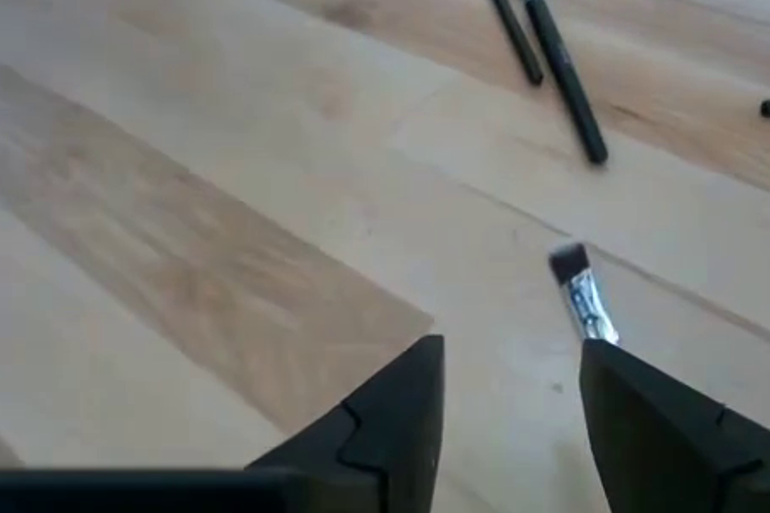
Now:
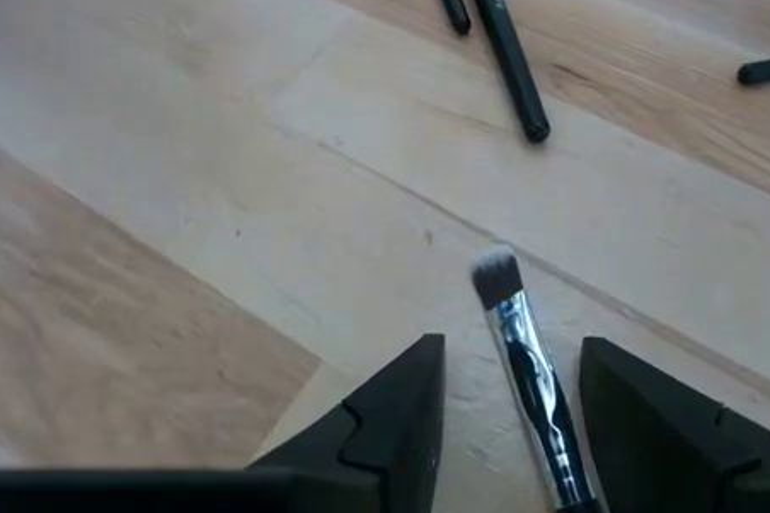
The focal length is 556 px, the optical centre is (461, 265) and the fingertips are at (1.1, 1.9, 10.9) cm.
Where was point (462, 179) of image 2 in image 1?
[541, 193]
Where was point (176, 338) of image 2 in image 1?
[328, 306]
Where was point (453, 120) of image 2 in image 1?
[532, 149]
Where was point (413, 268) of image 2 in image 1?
[502, 256]
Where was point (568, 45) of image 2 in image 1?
[622, 90]
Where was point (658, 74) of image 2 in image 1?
[696, 110]
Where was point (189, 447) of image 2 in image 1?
[342, 381]
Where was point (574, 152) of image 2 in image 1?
[629, 172]
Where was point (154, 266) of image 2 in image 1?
[310, 257]
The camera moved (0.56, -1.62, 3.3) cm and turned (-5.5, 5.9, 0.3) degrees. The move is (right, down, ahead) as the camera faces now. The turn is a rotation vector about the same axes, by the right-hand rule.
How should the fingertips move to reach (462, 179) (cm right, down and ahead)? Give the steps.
Same point in image 1: (541, 193)
Lens distortion: small
Corrected for the turn = (541, 193) rotated by (5.5, -5.9, -0.3) degrees = (484, 139)
Disparity in y = 139 - 179 = -40 px
Pixels from centre = 139 - 265 = -126 px
Depth = (focal length * move down - pixels from centre * move ahead) / disparity = (556 * (-1.62) - (-126) * 3.3) / (-40) = (-900.72 - (-415.8)) / (-40) = -484.92 / (-40) = 12.1 cm
Right of the camera = (x - centre x) * depth / focal length = (462 - 461) * 12.1 / 556 = 0.0 cm
Down from the camera = (y - centre y) * depth / focal length = (179 - 265) * 12.1 / 556 = -1.9 cm
From the fingertips = (right, down, depth) - fingertips = (0.0, -1.9, 12.1) - (1.1, 1.9, 10.9) = (-1.1, -3.8, 1.2) cm
Is that point where the fingertips would close? no
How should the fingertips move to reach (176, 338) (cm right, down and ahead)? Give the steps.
Same point in image 1: (328, 306)
Lens distortion: small
Corrected for the turn = (328, 306) rotated by (5.5, -5.9, -0.3) degrees = (266, 254)
Disparity in x = 266 - 176 = 90 px
Pixels from centre = 266 - 461 = -195 px
Depth = (focal length * move right - pixels from centre * move ahead) / disparity = (556 * 0.56 - (-195) * 3.3) / 90 = (311.36 - (-643.5)) / 90 = 954.86 / 90 = 10.6 cm
Right of the camera = (x - centre x) * depth / focal length = (176 - 461) * 10.6 / 556 = -5.4 cm
Down from the camera = (y - centre y) * depth / focal length = (338 - 265) * 10.6 / 556 = 1.4 cm
From the fingertips = (right, down, depth) - fingertips = (-5.4, 1.4, 10.6) - (1.1, 1.9, 10.9) = (-6.5, -0.5, -0.3) cm
Is that point where the fingertips would close? no
